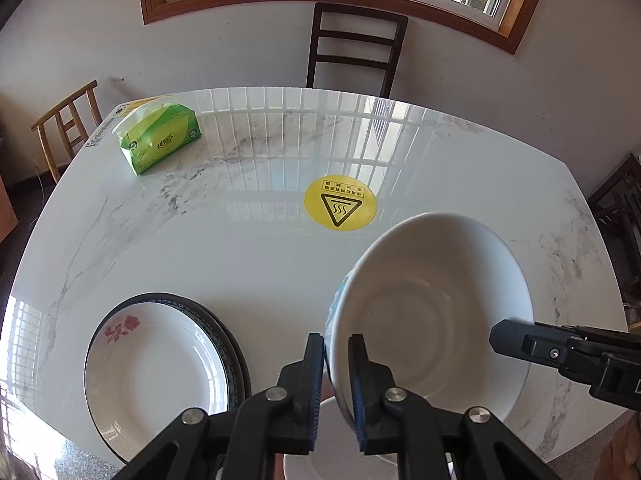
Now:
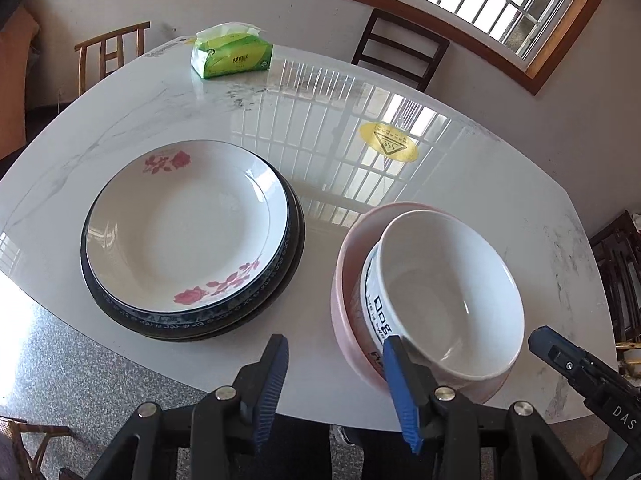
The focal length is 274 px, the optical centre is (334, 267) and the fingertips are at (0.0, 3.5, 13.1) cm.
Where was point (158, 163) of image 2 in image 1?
[115, 331]
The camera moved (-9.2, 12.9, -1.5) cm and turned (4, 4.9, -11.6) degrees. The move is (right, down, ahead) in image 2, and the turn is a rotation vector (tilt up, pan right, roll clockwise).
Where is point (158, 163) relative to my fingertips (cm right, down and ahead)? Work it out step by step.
In image 1: (115, 331)
Lens distortion: too large to triangulate
Depth by eye: about 20.4 cm
Right of the camera: about -16.5 cm
Down from the camera: about -9.8 cm
Offset = (right, down, depth) - fingertips = (-16.5, -9.8, 20.4) - (0.0, 3.5, 13.1) = (-16.5, -13.3, 7.3) cm
Is that point where the fingertips would close? no
